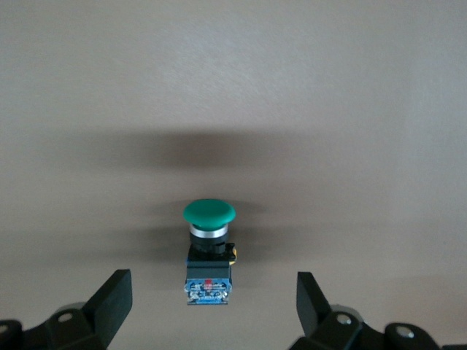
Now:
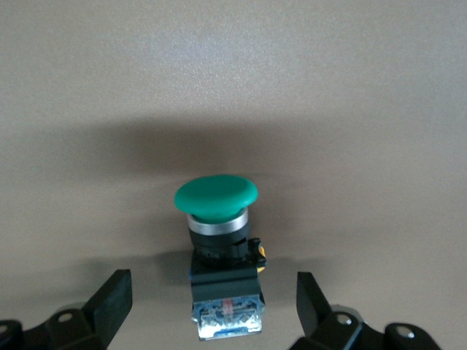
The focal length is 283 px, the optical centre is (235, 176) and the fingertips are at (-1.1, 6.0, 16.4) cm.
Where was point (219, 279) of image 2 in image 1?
[205, 266]
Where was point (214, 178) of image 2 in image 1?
[210, 200]
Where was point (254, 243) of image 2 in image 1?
[230, 246]
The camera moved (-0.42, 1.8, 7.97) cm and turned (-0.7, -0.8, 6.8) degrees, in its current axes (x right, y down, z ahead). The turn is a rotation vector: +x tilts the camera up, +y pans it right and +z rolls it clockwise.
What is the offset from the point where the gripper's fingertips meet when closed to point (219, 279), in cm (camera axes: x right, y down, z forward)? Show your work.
Same point in image 1: (205, 266)
Lens distortion: small
Without the rotation = (205, 266) rotated by (0.7, 0.8, -6.8) degrees = (220, 265)
Shift in y = 265 - 279 = -14 px
Pixels from centre = 265 - 176 = 89 px
Depth = (focal length * move down - pixels from centre * move ahead) / shift = (283 * 1.8 - 89 * 7.97) / (-14) = (509.4 - 709.33) / (-14) = -199.93 / (-14) = 14.3 cm
Right of the camera = (x - centre x) * depth / focal length = (219 - 235) * 14.3 / 283 = -0.8 cm
Down from the camera = (y - centre y) * depth / focal length = (279 - 176) * 14.3 / 283 = 5.2 cm
From the fingertips = (right, down, depth) - fingertips = (-0.8, 5.2, 14.3) - (-1.1, 6.0, 16.4) = (0.3, -0.8, -2.1) cm
Between the fingers? yes
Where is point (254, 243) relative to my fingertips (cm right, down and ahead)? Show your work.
Same point in image 1: (230, 246)
Lens distortion: small
Without the rotation = (230, 246) rotated by (0.7, 0.8, -6.8) degrees = (242, 242)
Shift in x = 242 - 254 = -12 px
Pixels from centre = 242 - 235 = 7 px
Depth = (focal length * move right - pixels from centre * move ahead) / shift = (283 * (-0.42) - 7 * 7.97) / (-12) = (-118.86 - 55.79) / (-12) = -174.65 / (-12) = 14.6 cm
Right of the camera = (x - centre x) * depth / focal length = (254 - 235) * 14.6 / 283 = 1.0 cm
Down from the camera = (y - centre y) * depth / focal length = (243 - 176) * 14.6 / 283 = 3.5 cm
From the fingertips = (right, down, depth) - fingertips = (1.0, 3.5, 14.6) - (-1.1, 6.0, 16.4) = (2.1, -2.5, -1.8) cm
Between the fingers? no
